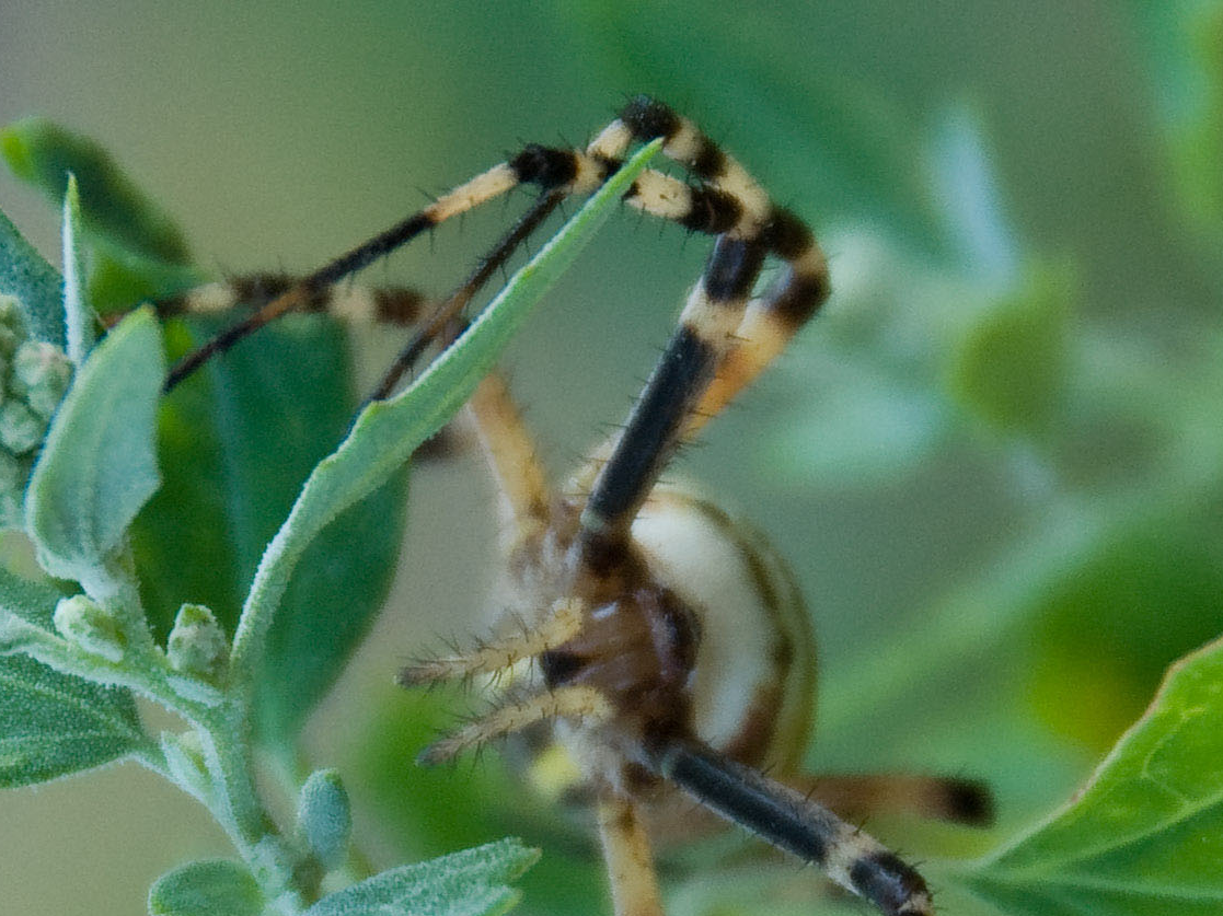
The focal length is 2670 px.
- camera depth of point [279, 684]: 4 inches
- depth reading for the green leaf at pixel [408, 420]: 3 inches
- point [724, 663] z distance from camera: 5 inches
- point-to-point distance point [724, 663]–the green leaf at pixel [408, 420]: 2 inches
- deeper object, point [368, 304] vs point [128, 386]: point [368, 304]
